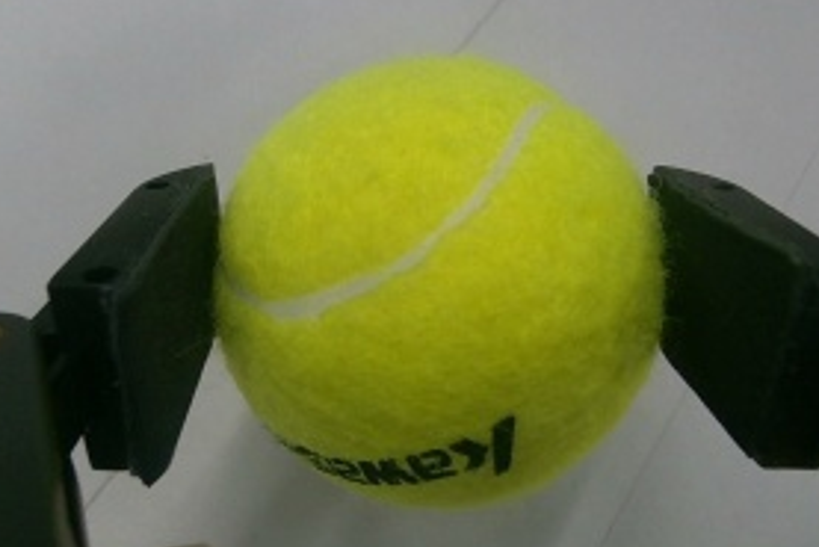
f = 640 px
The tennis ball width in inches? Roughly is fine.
3 in.

